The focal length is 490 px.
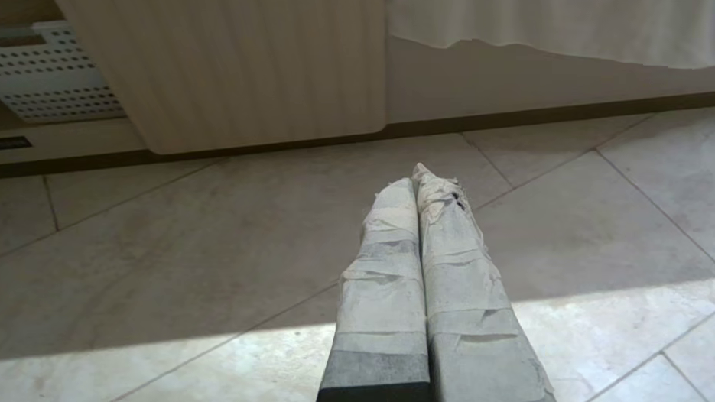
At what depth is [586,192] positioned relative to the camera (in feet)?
2.789

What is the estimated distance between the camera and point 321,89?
0.798 m

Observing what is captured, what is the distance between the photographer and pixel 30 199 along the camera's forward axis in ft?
3.006

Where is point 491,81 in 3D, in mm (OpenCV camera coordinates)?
(226, -201, 833)

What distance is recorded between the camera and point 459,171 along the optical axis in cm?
89.8

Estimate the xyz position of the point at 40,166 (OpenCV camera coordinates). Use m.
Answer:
(-0.586, -0.064, 0.931)

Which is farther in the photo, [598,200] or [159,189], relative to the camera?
[159,189]

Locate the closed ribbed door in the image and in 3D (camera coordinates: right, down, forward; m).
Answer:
[229, 39], at (-0.178, -0.226, 0.707)

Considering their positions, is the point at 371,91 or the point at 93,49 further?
the point at 371,91

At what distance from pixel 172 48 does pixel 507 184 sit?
0.579m

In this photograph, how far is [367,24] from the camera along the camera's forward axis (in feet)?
2.300

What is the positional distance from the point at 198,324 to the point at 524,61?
66.4 cm

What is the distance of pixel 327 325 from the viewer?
0.749 metres

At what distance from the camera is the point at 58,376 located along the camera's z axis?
0.730 m

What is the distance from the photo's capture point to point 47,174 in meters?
0.947

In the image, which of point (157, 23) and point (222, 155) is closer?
point (157, 23)

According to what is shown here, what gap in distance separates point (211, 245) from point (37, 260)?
295 millimetres

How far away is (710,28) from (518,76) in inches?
11.53
